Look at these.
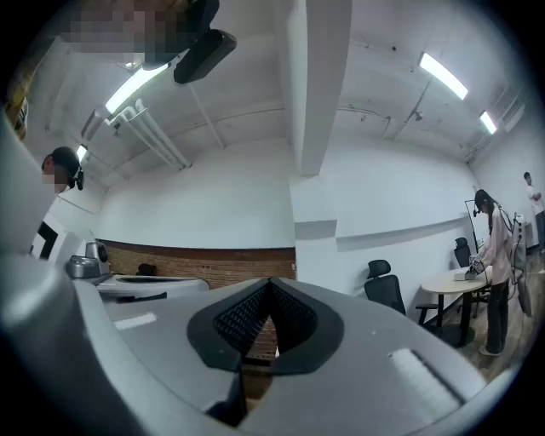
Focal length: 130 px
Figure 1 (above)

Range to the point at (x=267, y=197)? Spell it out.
Five feet.

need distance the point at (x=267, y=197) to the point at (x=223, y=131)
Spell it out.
Four feet.

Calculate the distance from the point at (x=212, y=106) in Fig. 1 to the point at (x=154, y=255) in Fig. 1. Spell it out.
Eight feet.

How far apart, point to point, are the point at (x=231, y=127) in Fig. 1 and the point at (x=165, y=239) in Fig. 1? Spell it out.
Six feet.

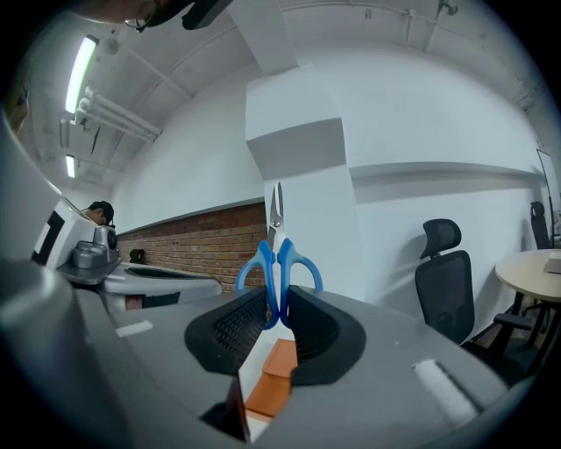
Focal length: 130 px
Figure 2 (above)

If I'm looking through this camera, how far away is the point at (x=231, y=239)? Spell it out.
Three feet.

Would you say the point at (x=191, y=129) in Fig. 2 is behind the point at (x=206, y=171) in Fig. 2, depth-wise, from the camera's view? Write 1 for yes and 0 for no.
1

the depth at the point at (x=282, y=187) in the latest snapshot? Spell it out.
Two feet.

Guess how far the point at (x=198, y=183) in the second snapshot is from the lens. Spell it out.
Three feet.

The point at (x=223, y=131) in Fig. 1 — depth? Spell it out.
Six feet.

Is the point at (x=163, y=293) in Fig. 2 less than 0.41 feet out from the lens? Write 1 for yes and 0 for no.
1

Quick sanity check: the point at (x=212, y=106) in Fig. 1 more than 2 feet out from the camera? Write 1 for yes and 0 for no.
1

